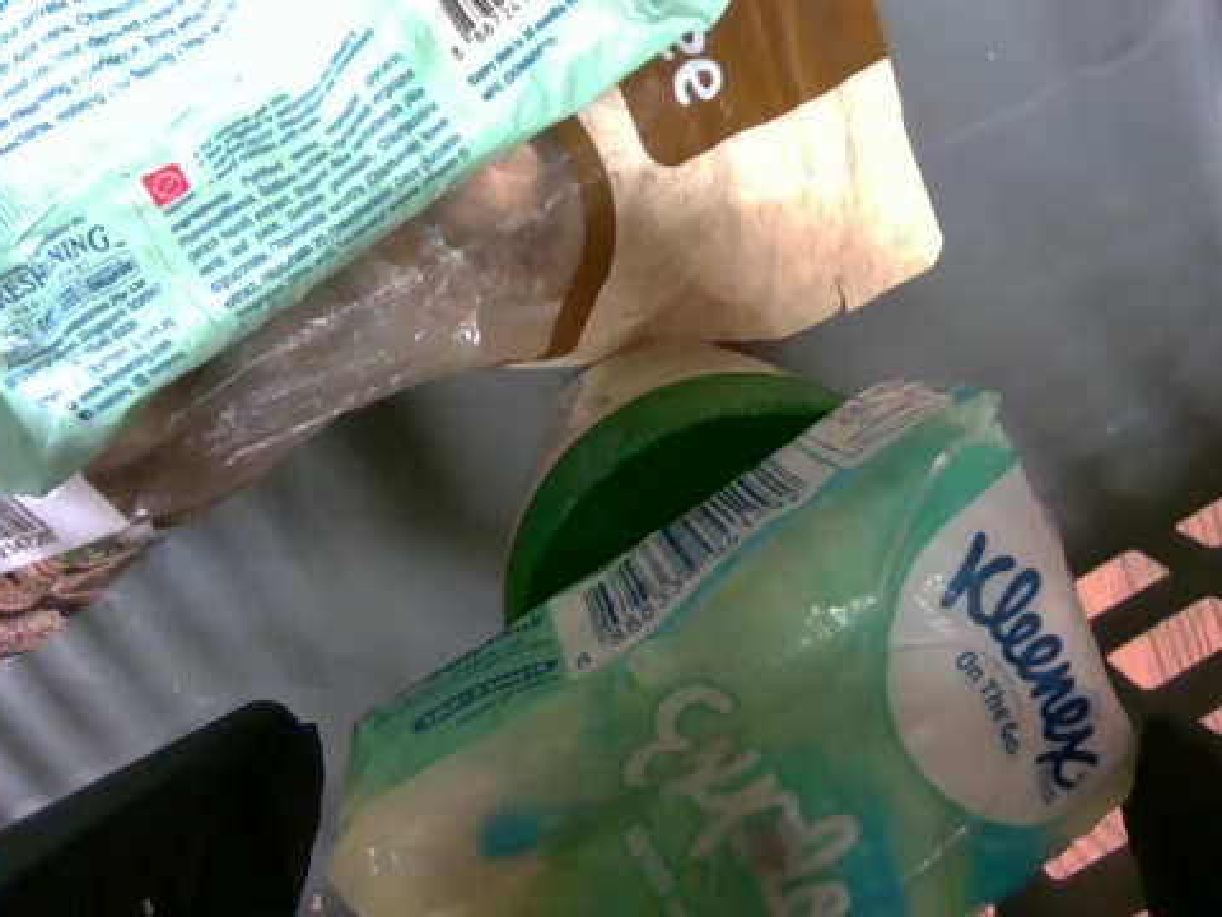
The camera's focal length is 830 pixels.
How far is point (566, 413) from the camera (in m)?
0.148
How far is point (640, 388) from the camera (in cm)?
12.3
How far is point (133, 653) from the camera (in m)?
0.175
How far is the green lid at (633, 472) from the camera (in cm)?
10.7
